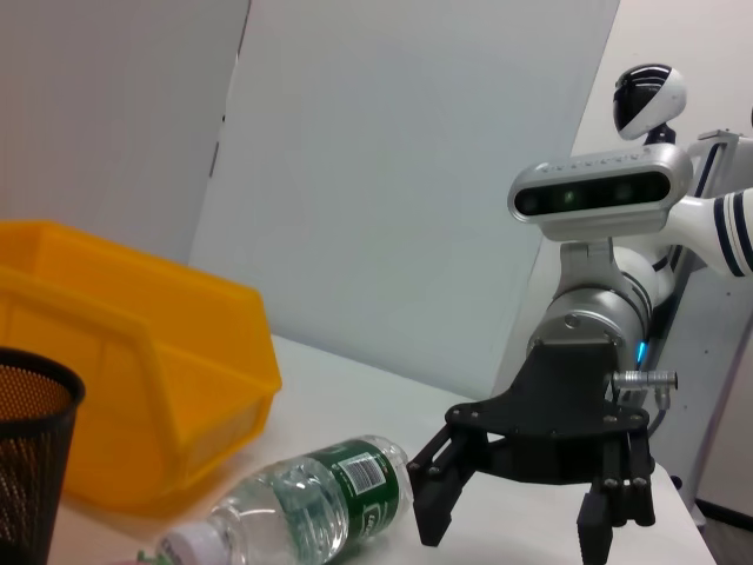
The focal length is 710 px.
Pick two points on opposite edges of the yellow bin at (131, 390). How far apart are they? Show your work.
Physical size: about 18.1 cm
Opposite edges: (74, 500), (156, 257)
Size in pixels = sqrt((156 - 74)^2 + (500 - 257)^2) = 256 px
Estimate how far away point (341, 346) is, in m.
0.86
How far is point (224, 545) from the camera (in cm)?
34.4
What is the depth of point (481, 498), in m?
0.57
